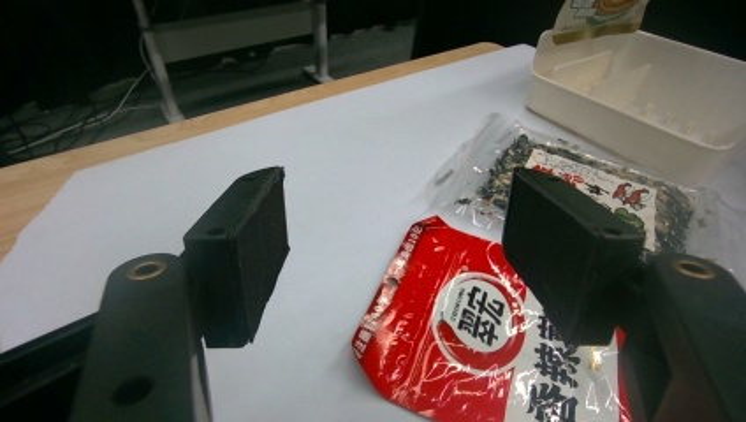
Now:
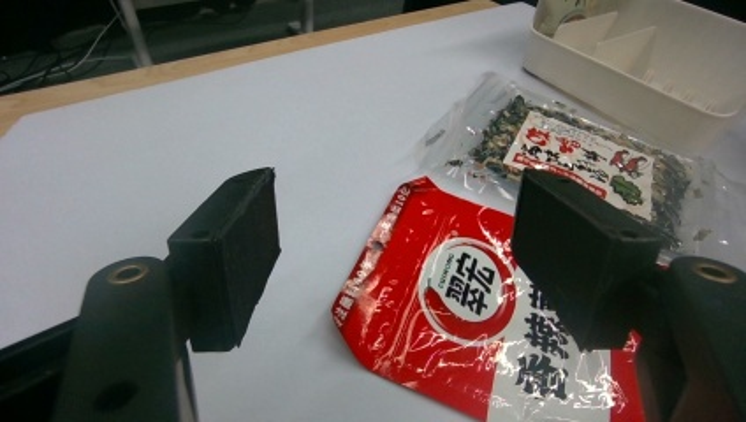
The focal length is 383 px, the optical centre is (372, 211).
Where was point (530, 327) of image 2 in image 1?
[539, 357]
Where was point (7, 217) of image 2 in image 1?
[64, 263]
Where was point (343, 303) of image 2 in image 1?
[363, 336]
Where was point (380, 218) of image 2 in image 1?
[395, 256]
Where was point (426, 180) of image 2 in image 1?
[437, 218]
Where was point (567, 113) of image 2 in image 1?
[570, 149]
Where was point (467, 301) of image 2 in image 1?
[478, 333]
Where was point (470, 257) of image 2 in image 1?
[480, 291]
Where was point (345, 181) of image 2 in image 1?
[361, 222]
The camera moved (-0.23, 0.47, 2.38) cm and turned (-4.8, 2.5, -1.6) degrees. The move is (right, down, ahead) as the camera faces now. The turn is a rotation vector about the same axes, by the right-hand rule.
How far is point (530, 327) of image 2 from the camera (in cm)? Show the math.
Match in image 1: (539, 357)
Lens distortion: small
Without the rotation = (539, 357) rotated by (4.8, -2.5, 1.6) degrees = (512, 323)
Shift in x = 512 − 530 = -18 px
Pixels from centre = 512 − 372 = 140 px
Depth = (focal length × move right − pixels from centre × move ahead) / shift = (383 × (-0.23) − 140 × 2.38) / (-18) = (-88.09 − 333.2) / (-18) = -421.29 / (-18) = 23.4 cm
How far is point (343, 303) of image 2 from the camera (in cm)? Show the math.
Match in image 1: (363, 336)
Lens distortion: small
Without the rotation = (363, 336) rotated by (4.8, -2.5, 1.6) degrees = (344, 301)
Shift in y = 301 − 303 = -2 px, too small to triangulate
Depth ≈ 23.2 cm
